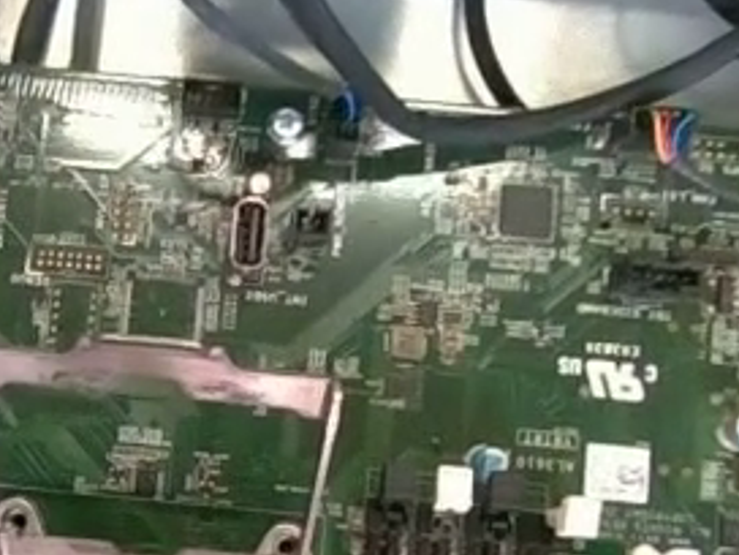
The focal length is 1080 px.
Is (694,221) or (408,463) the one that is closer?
(408,463)

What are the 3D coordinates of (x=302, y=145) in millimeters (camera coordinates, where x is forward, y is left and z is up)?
(234, 15, 27)

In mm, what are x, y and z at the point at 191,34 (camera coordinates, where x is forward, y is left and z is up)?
(249, 41, 55)

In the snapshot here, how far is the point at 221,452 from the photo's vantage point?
218 mm

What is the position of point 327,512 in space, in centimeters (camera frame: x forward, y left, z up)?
(21.9, 0.8, -4.8)

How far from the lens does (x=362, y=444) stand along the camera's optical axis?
0.731 feet

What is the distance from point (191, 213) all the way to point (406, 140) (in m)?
0.048

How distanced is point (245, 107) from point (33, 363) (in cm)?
7.0

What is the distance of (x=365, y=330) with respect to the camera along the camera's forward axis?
0.228m

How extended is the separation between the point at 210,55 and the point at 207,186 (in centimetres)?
3.7

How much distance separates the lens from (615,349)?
23.5cm

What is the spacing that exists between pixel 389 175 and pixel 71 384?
80mm

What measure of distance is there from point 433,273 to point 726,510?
0.077 m

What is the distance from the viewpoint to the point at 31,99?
0.227 meters

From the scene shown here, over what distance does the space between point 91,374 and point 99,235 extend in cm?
2.9

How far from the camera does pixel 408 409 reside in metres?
0.226

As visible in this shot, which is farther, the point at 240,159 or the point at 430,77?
the point at 430,77

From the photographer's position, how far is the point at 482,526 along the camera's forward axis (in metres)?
0.216

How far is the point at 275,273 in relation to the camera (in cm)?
22.7

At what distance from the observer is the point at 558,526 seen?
208mm
